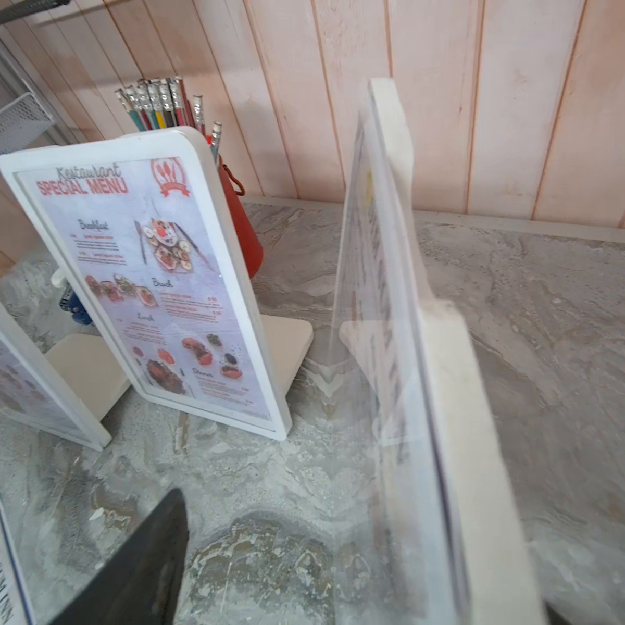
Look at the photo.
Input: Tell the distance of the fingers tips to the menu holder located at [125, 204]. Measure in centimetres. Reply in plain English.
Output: The Euclidean distance from the gripper fingertips to the menu holder located at [125, 204] is 17.9 cm.
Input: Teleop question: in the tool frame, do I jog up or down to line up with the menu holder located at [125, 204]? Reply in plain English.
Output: To aim directly at the menu holder located at [125, 204], the end effector must shift, in its own frame, up.
